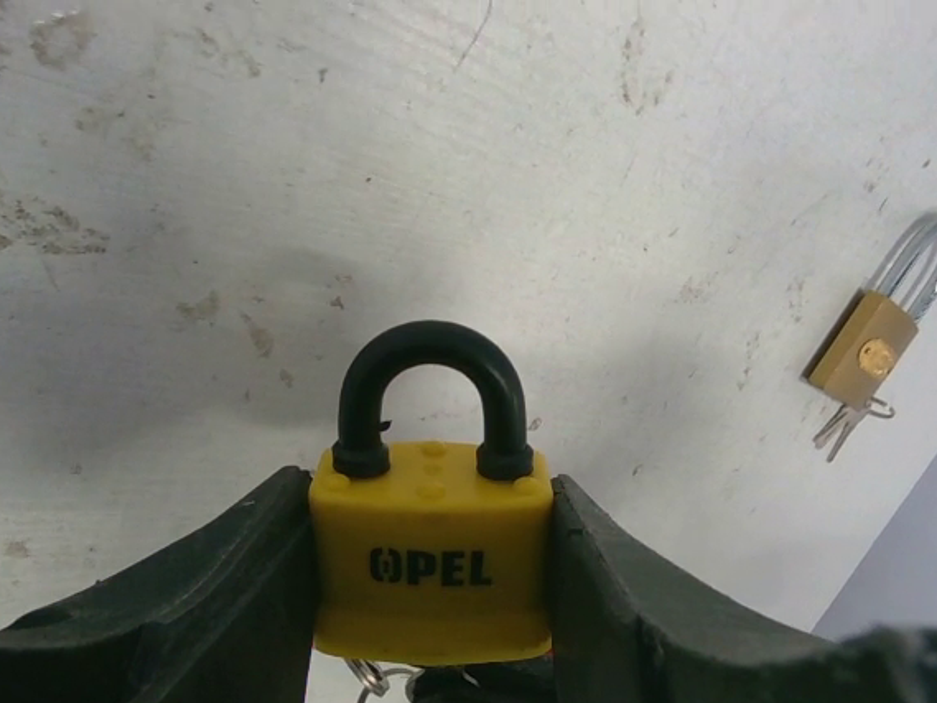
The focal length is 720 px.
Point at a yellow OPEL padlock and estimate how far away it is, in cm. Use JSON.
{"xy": [427, 509], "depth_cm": 11.9}
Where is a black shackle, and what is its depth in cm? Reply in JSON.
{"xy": [414, 344], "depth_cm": 11.9}
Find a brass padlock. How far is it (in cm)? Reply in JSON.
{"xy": [858, 358], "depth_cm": 33.7}
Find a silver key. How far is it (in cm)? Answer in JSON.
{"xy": [840, 427], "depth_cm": 40.8}
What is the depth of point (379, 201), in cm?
16.5
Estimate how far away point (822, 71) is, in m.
0.234
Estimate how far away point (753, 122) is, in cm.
22.7
